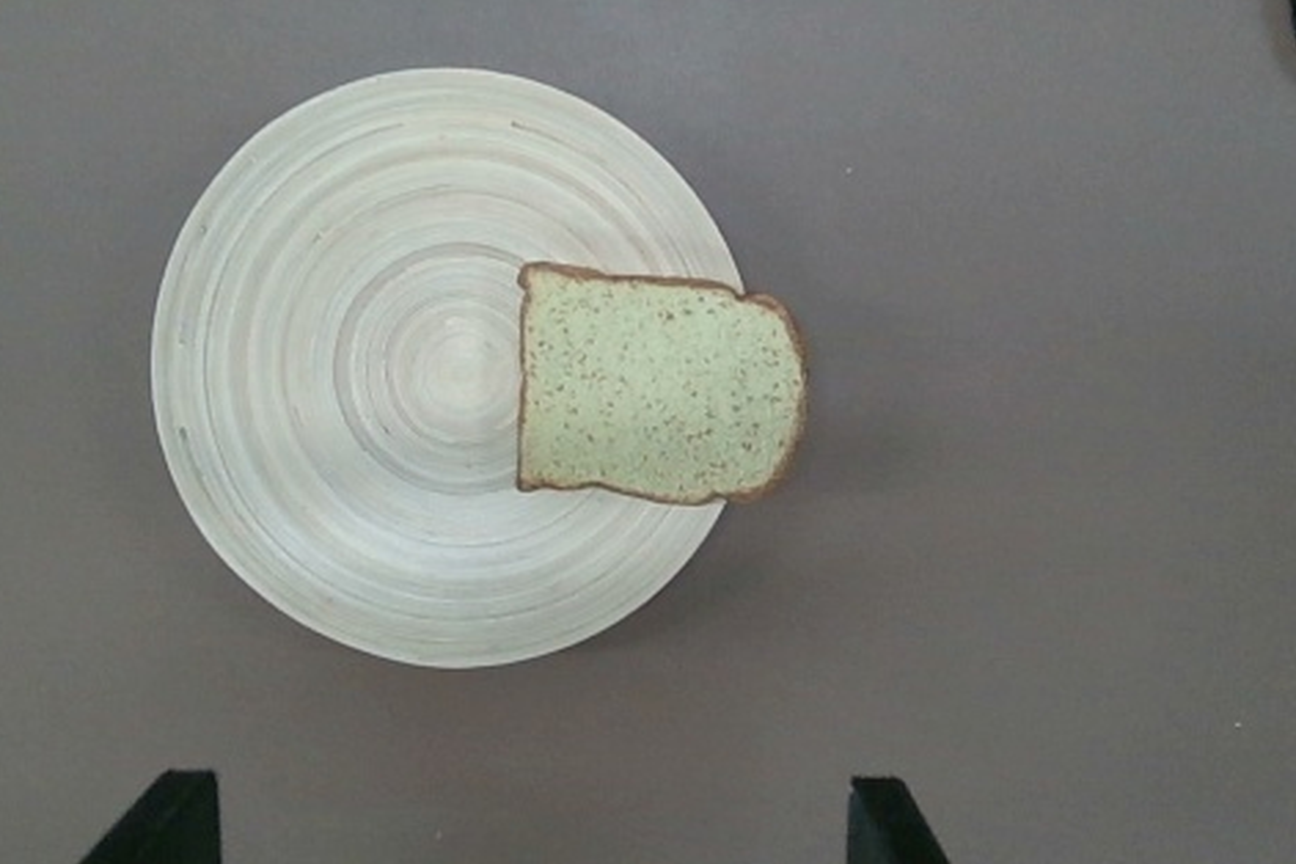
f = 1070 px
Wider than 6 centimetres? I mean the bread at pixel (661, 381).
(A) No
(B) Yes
(B) Yes

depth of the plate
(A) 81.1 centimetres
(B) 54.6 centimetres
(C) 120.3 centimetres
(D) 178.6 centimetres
(B) 54.6 centimetres

